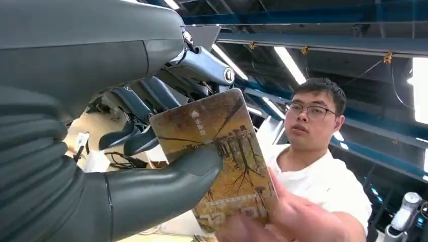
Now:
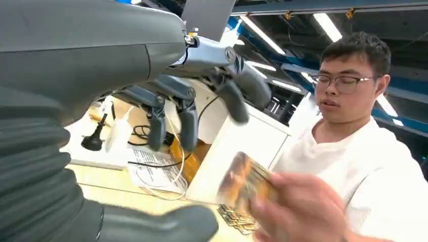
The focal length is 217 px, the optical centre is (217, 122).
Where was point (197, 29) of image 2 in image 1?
hidden
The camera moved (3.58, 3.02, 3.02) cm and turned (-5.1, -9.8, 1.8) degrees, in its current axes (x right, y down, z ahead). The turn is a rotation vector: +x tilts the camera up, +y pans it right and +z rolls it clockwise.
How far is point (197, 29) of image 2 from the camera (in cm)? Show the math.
Same point in image 1: hidden, so can't triangulate
Depth ≈ 64.8 cm
